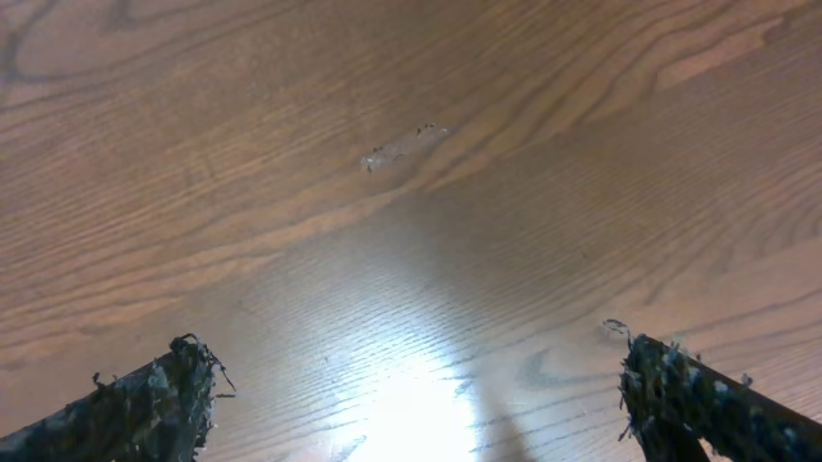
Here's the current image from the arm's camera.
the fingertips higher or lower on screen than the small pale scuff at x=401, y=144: Lower.
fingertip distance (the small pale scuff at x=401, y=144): 30 centimeters.
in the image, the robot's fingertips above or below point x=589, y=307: Below.
